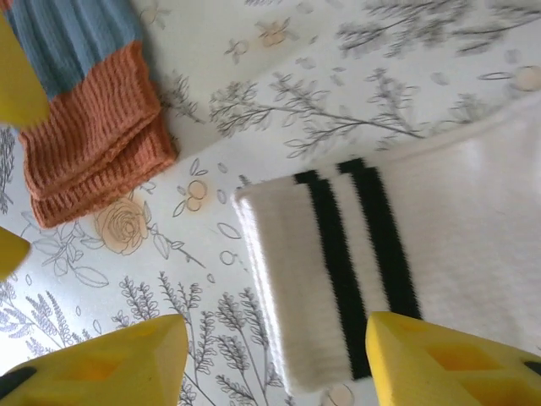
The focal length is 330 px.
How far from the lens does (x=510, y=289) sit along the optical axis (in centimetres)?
11.2

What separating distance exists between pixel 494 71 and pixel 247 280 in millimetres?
121

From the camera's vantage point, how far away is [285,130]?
0.445ft

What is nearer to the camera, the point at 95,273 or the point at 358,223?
the point at 358,223

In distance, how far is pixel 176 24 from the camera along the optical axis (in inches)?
5.96

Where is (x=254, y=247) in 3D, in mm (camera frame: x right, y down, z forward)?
(-7, 17, 128)

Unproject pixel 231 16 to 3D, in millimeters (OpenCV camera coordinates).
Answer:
(-18, -82, 144)

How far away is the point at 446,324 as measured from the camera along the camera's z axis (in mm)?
117

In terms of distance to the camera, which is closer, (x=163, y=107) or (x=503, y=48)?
(x=503, y=48)

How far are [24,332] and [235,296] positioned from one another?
118mm

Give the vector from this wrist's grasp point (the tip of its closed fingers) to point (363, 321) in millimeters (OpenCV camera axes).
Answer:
(32, 8, 28)

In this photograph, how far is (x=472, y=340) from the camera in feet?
0.23

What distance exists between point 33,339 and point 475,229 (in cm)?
20.9

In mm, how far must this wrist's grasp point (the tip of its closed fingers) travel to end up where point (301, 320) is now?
33

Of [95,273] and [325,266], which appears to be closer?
[325,266]

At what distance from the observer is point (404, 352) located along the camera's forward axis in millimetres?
68

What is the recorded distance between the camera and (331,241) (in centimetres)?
12.5

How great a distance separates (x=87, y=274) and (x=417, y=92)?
167 millimetres

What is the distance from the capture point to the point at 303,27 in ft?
0.44

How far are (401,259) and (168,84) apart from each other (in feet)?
0.41

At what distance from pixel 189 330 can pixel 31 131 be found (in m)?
0.12

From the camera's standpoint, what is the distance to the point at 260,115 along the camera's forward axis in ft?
0.46

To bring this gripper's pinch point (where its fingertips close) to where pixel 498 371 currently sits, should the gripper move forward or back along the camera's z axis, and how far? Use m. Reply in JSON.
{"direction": "back", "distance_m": 0.033}

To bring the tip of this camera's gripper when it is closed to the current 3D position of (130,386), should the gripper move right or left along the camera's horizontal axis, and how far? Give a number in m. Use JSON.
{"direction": "left", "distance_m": 0.027}

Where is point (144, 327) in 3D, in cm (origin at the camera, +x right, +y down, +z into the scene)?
(-3.2, 3.1, 8.2)
